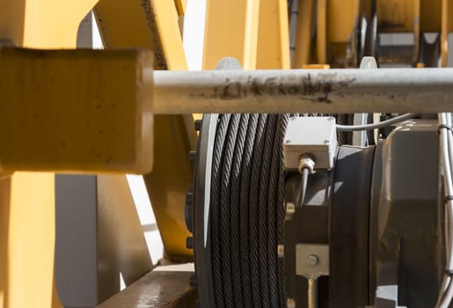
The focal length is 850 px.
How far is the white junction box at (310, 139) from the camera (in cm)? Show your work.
Edges: (282, 143), (337, 143)
True span ≈ 11.9 cm
Span in pixels = 337 - 282 = 55 px
Depth = focal length × true span / span in pixels = 850 × 11.9 / 55 = 183.9 cm
